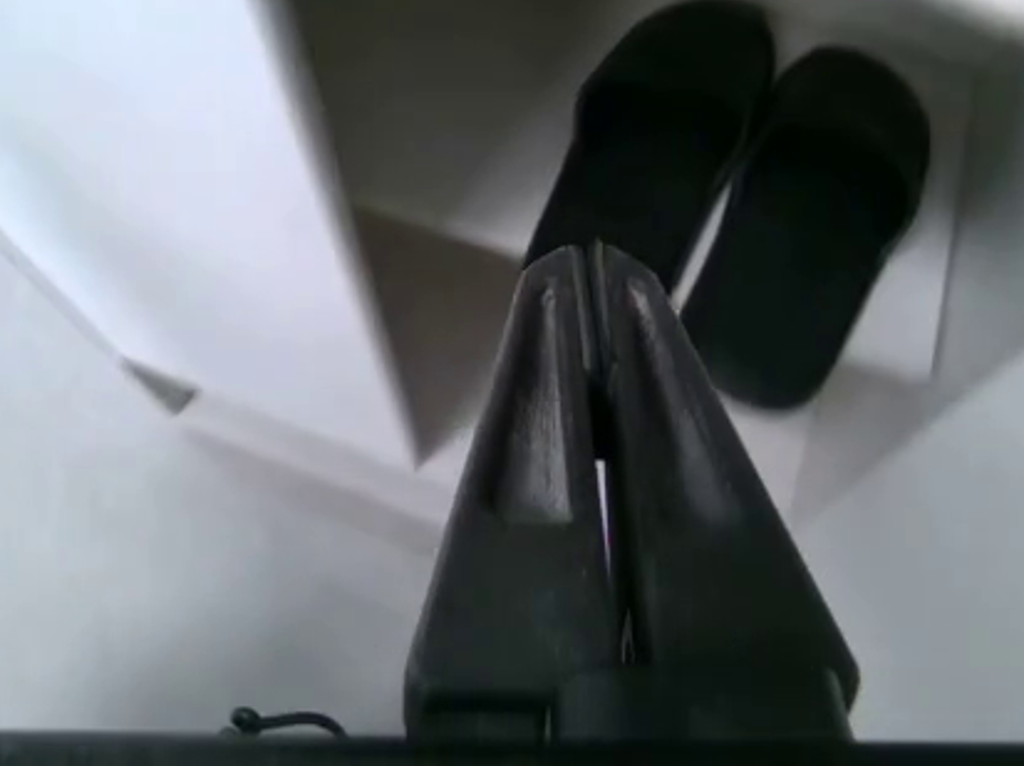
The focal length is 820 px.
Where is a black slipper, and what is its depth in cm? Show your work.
Position in the image: (826, 184)
Opposite edges: (731, 196), (881, 262)
Apparent size = sqrt((881 - 731)^2 + (262 - 196)^2) = 164 px
True size: about 8.6 cm
Distance from the camera = focal length * true size / apparent size = 820 * 8.6 / 164 = 43.0 cm
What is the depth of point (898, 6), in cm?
49.8
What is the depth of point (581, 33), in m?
0.516
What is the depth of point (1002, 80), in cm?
44.9
